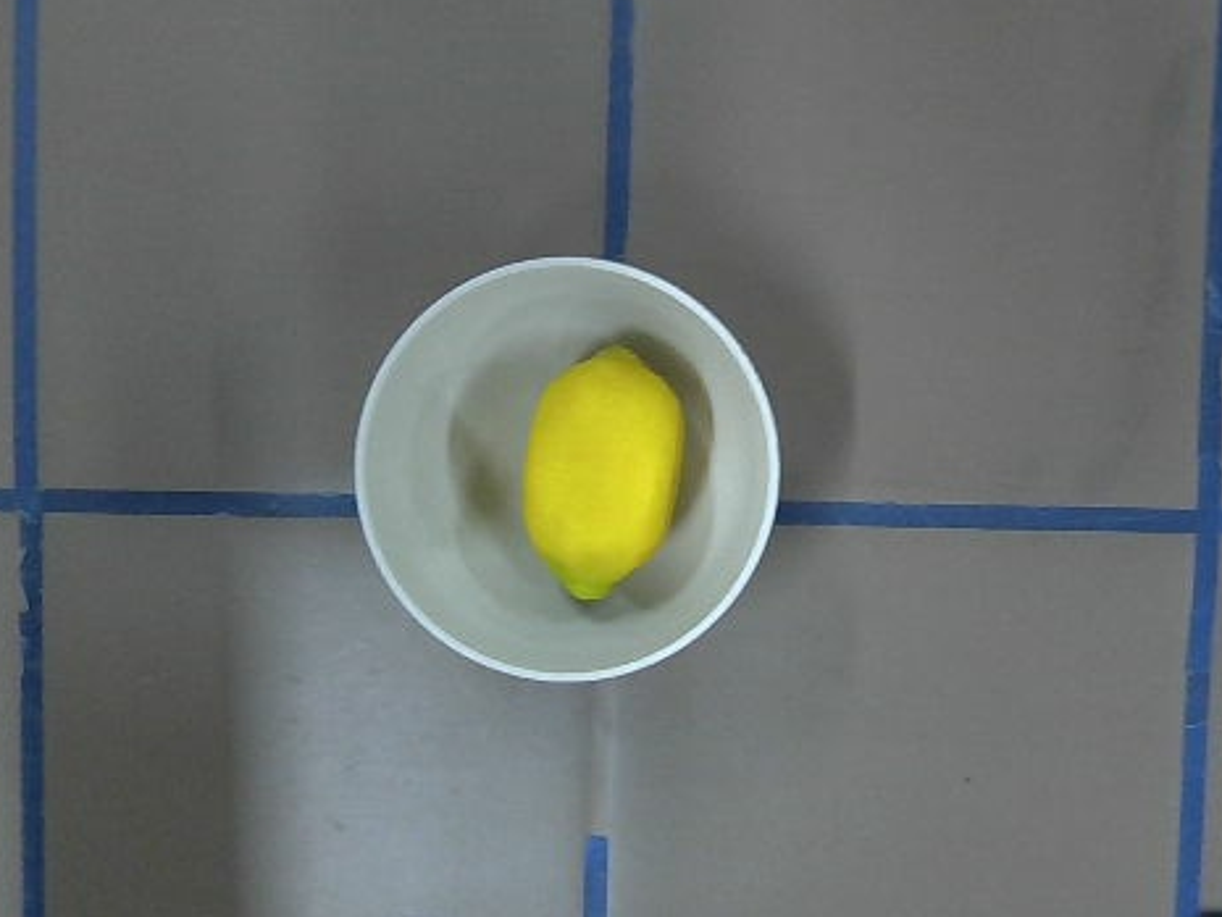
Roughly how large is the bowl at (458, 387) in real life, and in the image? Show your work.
Real size ~ 15.0 cm
Edge pixels: (356, 469), (779, 469)
Size in the image = 779 - 356 = 423 px
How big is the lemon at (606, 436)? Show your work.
Real size ~ 9.7 cm
Edge pixels: (583, 600), (620, 345)
Size in the image = sqrt((620 - 583)**2 + (600 - 345)**2) = 258 px
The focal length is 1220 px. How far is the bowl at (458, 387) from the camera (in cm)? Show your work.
Depth = focal length * real size / size in the image = 1220 * 15.0 / 423 = 43.3 cm
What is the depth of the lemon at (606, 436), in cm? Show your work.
Depth = focal length * real size / size in the image = 1220 * 9.7 / 258 = 45.9 cm
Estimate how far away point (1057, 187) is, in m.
0.49
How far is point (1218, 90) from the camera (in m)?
0.49
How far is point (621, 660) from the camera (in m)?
0.44
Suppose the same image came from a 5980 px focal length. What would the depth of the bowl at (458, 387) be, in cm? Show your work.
Depth = focal length * real size / size in the image = 5980 * 15.0 / 423 = 212.1 cm
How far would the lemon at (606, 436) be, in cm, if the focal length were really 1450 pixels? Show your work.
Depth = focal length * real size / size in the image = 1450 * 9.7 / 258 = 54.5 cm
